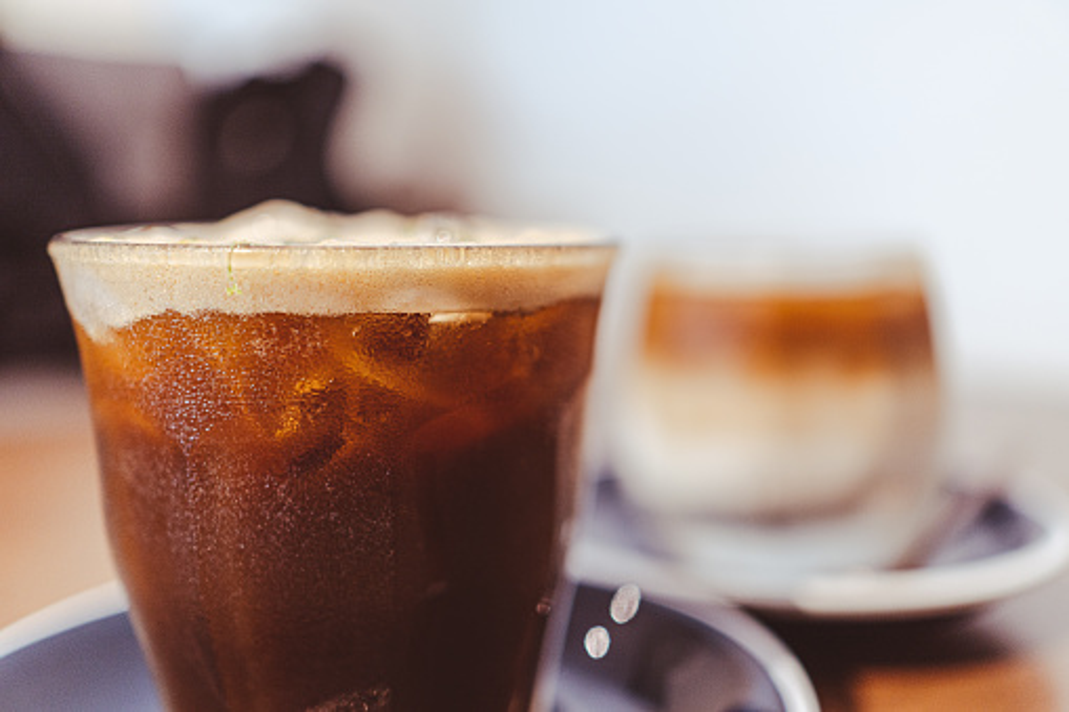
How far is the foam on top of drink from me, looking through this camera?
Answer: Approx. 241 millimeters
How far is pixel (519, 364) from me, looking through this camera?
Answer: Approx. 258 millimeters
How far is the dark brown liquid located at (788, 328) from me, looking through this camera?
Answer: Approx. 361 millimeters
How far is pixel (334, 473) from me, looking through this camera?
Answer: Approx. 249 millimeters
